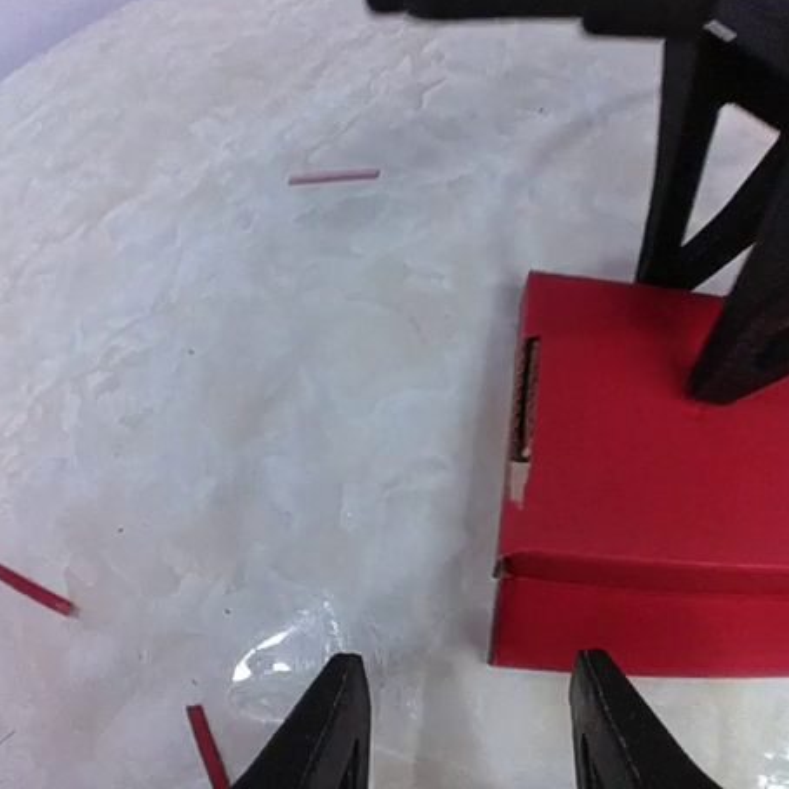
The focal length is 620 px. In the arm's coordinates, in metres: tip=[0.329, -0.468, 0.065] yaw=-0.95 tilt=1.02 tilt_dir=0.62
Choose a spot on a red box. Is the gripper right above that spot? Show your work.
Red box: pixel (765, 536)
Where the gripper would land: (468, 690)
Error right in the image ≈ 0.071 m
Error up in the image ≈ 0.028 m
Image right, in the arm's axes = (cos(yaw), sin(yaw)) = (cos(-0.95), sin(-0.95)) = (0.582, -0.813)
Image up, in the arm's axes = (-sin(yaw), cos(yaw)) = (0.813, 0.582)
Move = error right × image right + error up × image up = 0.071 × (0.582, -0.813) + 0.028 × (0.813, 0.582) = (0.064, -0.041) m
Target = tip + move = (0.329, -0.468) + (0.064, -0.041) = (0.393, -0.509) m
Distance to move = √(0.064² + (-0.041)²) = 0.076 m
Lined up (within 0.02 m)? 0.076 ≥ 0.02, so no
